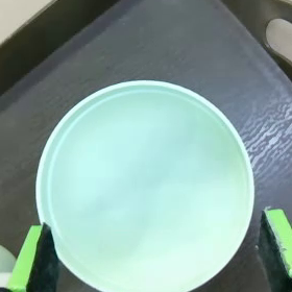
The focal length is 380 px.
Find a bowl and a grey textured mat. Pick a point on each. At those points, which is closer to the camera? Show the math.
Bowl: at (145, 188), depth ≈ 22.4 cm
Grey textured mat: at (213, 31), depth ≈ 24.7 cm
Depths: 22.4 < 24.7
Closer to the camera: bowl
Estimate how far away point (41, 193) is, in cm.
19.4
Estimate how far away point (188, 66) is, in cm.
24.6
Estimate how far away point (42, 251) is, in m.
0.120
